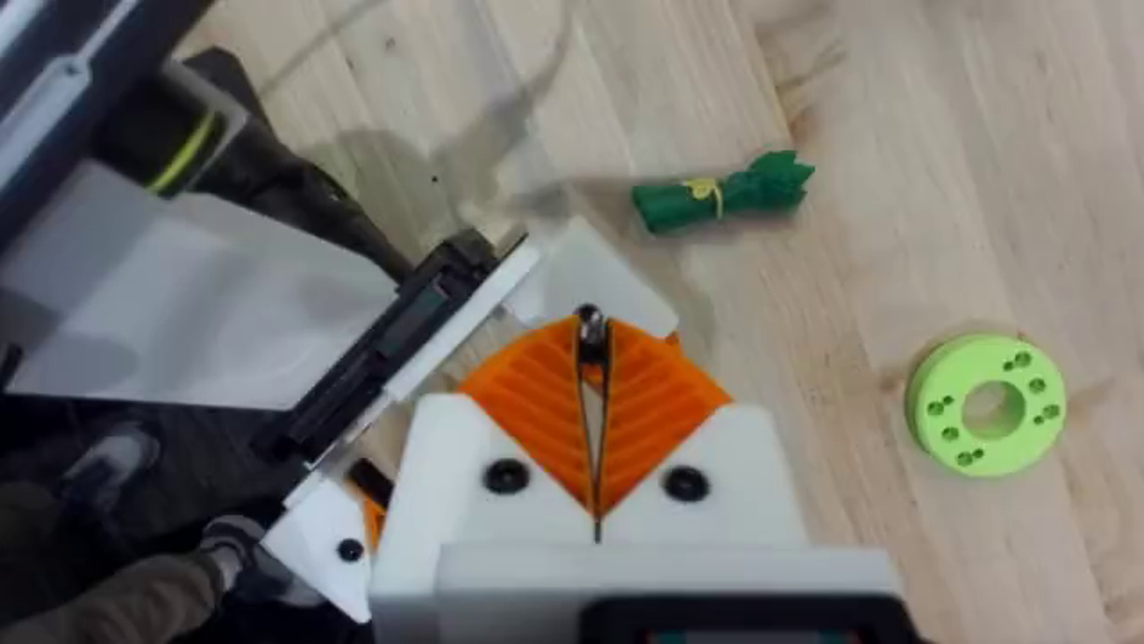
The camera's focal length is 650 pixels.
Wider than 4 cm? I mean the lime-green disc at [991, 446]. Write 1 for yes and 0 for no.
1
